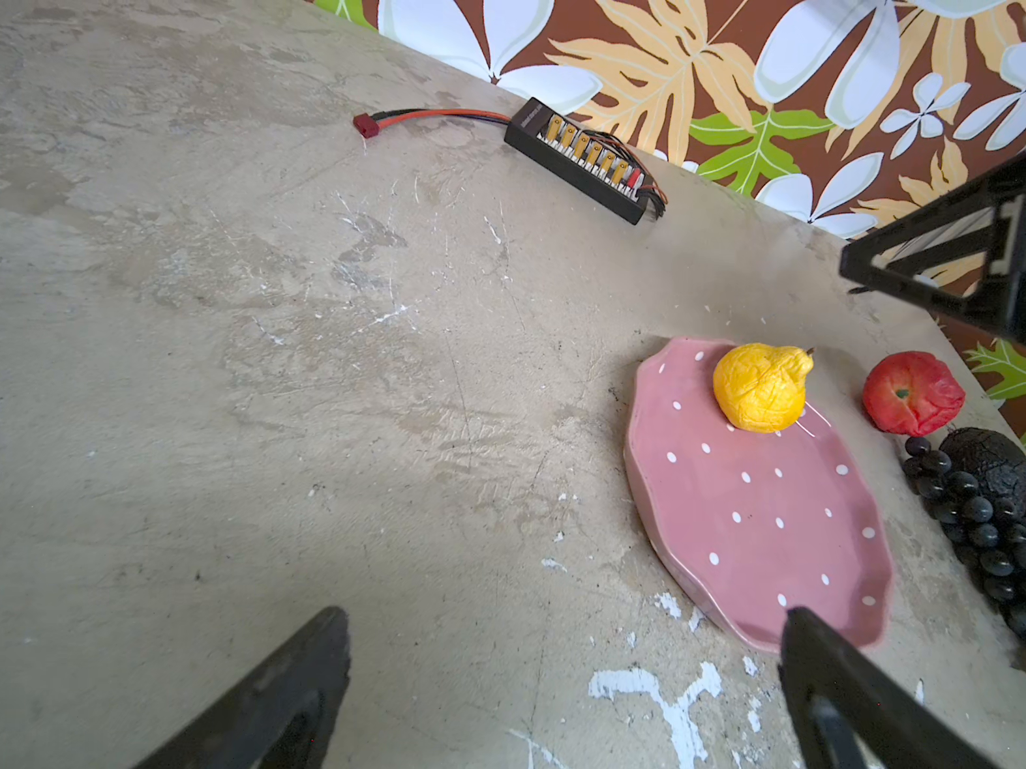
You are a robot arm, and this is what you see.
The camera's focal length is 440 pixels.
the black connector board seen at 583,158 length: 14 centimeters.
the black connector board seen at 583,158 depth (from camera): 40 centimeters.
the pink polka-dot fruit bowl seen at 757,509 observed depth: 27 centimeters.
